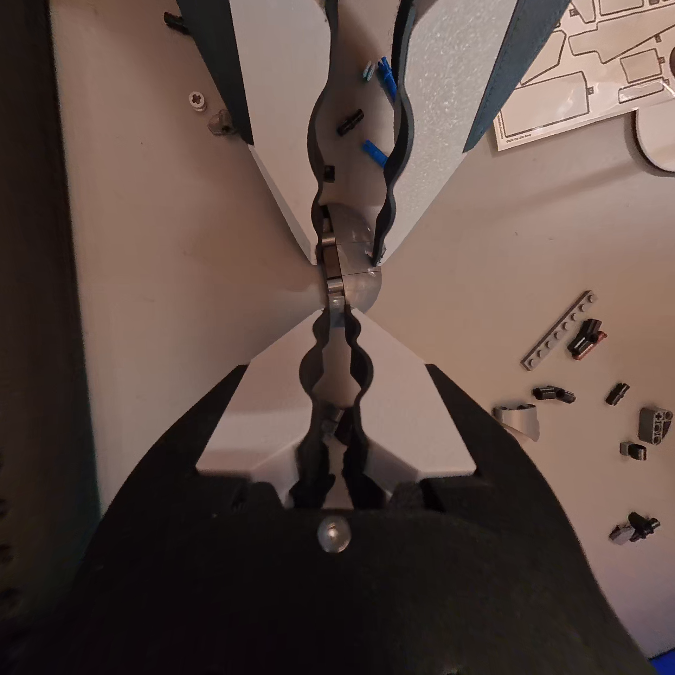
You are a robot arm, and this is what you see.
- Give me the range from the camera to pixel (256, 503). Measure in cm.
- Around 5.7 cm
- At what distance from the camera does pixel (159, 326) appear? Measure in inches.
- Around 5.9 in
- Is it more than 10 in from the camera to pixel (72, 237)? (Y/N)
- N
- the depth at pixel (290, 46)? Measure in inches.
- Around 2.9 in
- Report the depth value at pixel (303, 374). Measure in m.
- Around 0.091 m
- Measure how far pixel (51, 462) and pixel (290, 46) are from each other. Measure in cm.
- Around 19.2 cm
